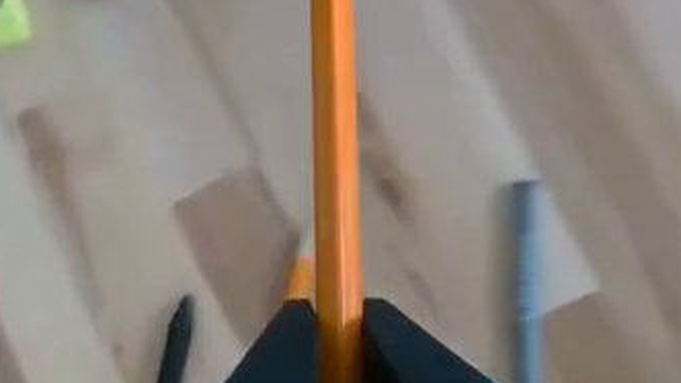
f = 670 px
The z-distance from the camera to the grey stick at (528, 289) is 10.0 inches.
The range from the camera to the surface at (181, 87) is 10.4 inches.
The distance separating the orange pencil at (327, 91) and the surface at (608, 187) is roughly 7.3 inches.
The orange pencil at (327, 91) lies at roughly 3.8 inches from the camera.
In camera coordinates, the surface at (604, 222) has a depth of 10.0 inches.
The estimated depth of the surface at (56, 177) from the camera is 10.4 inches.
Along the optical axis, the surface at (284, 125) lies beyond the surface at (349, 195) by 6.4 inches.
